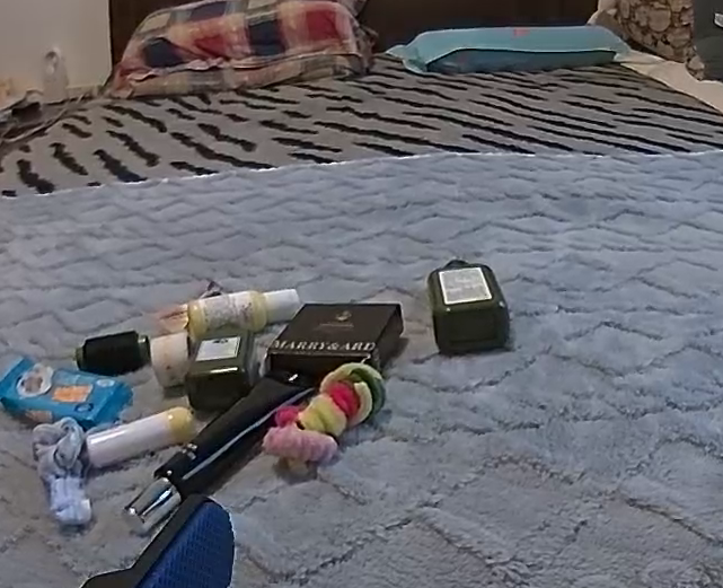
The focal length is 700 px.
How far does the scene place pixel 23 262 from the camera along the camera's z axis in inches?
26.92

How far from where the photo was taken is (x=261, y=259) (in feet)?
2.069

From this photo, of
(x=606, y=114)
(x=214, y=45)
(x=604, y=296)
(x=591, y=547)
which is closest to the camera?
(x=591, y=547)

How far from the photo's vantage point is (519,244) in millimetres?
612

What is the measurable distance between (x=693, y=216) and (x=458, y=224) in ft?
0.807

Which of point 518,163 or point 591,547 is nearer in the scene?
point 591,547

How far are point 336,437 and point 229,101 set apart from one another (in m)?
1.329

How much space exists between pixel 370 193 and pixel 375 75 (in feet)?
3.129

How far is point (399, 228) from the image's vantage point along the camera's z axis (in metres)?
0.663

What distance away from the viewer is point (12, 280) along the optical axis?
0.644m

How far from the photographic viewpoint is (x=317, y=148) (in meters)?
1.025

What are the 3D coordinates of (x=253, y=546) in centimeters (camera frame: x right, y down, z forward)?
(-5.4, 11.7, 31.0)

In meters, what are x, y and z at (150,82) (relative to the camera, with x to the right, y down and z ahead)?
(-0.545, -0.518, 1.637)

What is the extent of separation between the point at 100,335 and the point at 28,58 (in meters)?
1.960

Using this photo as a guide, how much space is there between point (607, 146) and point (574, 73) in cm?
71.1

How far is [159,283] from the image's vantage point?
60.8 cm

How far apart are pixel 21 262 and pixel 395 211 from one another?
405 millimetres

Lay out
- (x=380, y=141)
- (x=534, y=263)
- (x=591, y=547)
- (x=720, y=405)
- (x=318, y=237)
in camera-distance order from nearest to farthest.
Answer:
(x=591, y=547) → (x=720, y=405) → (x=534, y=263) → (x=318, y=237) → (x=380, y=141)

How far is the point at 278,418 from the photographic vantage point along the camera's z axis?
0.363 m

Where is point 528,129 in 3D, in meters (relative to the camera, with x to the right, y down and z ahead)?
(0.265, -0.269, 1.085)

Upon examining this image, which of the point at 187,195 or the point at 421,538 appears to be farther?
the point at 187,195

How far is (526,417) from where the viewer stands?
1.213 ft

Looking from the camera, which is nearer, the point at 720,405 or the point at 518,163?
the point at 720,405
